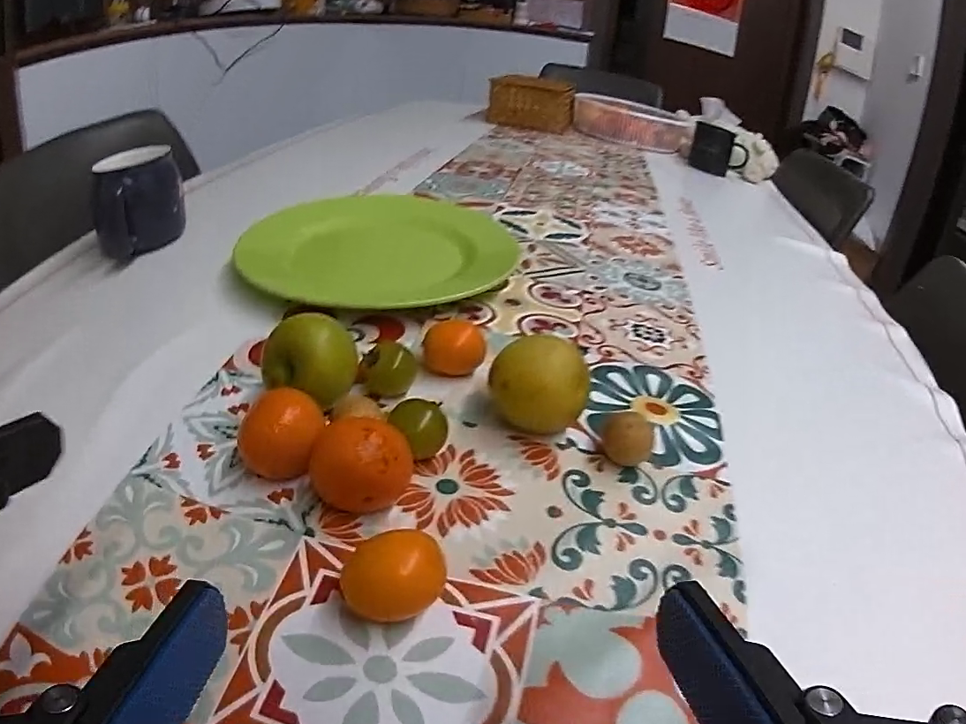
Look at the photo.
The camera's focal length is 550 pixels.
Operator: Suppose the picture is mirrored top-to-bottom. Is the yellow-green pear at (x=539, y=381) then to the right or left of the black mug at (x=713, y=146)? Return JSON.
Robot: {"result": "left"}
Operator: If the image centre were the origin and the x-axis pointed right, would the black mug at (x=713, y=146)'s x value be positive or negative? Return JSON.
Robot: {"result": "positive"}
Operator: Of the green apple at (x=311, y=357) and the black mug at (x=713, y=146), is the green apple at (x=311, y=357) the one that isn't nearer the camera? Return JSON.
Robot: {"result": "no"}
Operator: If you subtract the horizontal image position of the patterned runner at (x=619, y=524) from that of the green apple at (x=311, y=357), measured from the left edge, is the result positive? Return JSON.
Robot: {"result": "no"}
